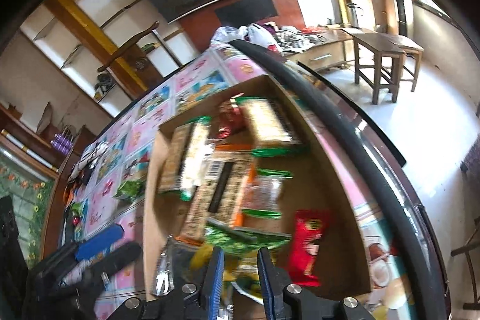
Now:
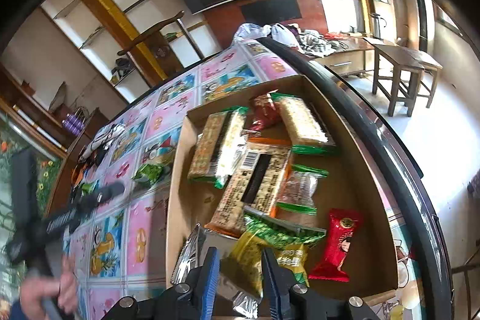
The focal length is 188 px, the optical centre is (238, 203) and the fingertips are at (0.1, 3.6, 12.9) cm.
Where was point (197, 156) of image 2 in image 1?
[165, 170]
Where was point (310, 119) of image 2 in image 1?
[273, 119]
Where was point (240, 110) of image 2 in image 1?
[203, 119]
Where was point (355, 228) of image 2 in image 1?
[323, 230]
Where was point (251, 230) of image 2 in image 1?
[209, 241]
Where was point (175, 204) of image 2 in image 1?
[150, 219]
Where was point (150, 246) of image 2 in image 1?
[135, 260]
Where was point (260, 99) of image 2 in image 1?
[224, 106]
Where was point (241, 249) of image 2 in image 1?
[200, 260]
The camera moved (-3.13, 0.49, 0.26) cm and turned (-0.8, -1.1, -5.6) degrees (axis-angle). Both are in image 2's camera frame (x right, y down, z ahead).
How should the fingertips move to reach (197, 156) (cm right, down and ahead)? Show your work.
Same point in image 1: (165, 170)
Lens distortion: too large to triangulate
Estimated depth ≈ 21.4 cm
Right of the camera ≈ -4.9 cm
Down from the camera ≈ -5.6 cm
From the fingertips = (right, down, depth) - fingertips = (-4.9, -5.6, 21.4) - (0.1, 3.6, 12.9) = (-5.0, -9.2, 8.5) cm
Between the fingers? no
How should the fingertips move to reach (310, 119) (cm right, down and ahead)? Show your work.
Same point in image 1: (273, 119)
Lens distortion: too large to triangulate
Estimated depth ≈ 19.5 cm
Right of the camera ≈ 8.5 cm
Down from the camera ≈ -10.0 cm
From the fingertips = (right, down, depth) - fingertips = (8.5, -10.0, 19.5) - (0.1, 3.6, 12.9) = (8.4, -13.6, 6.6) cm
Between the fingers? no
